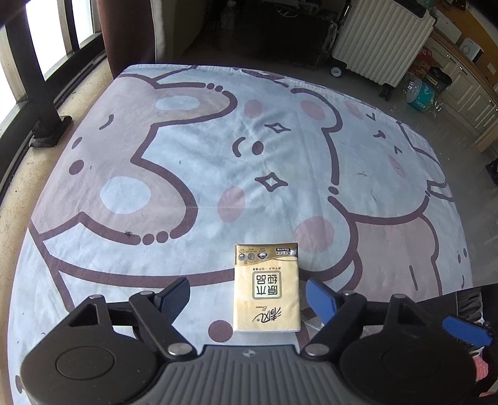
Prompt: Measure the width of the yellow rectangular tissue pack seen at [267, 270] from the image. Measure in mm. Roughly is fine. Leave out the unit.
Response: 53

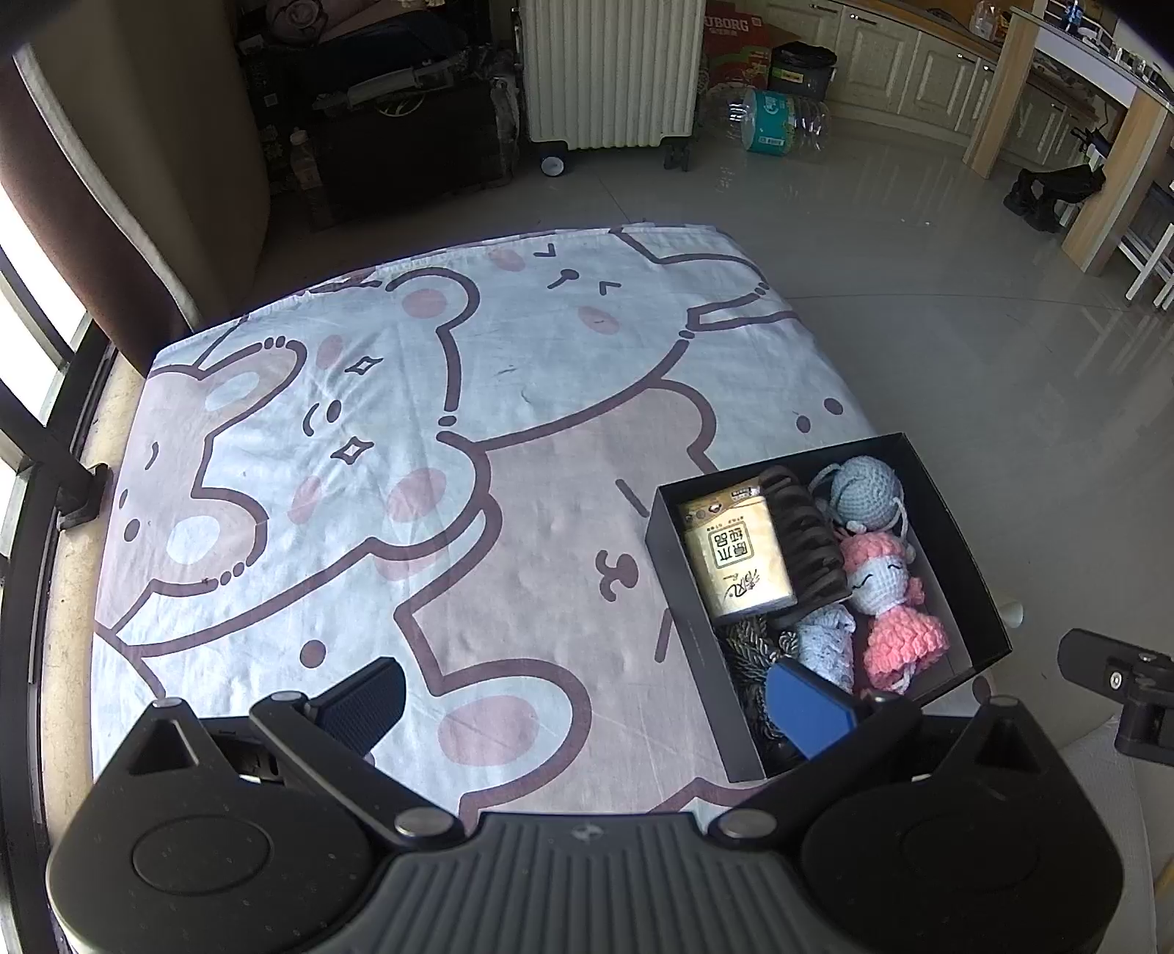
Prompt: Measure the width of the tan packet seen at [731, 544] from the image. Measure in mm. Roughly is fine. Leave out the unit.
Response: 52

